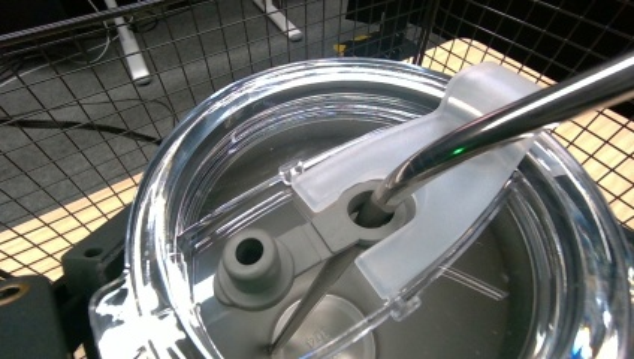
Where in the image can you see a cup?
(374, 225)

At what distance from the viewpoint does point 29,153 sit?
1180 millimetres

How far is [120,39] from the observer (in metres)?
1.569

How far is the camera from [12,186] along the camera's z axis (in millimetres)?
1094
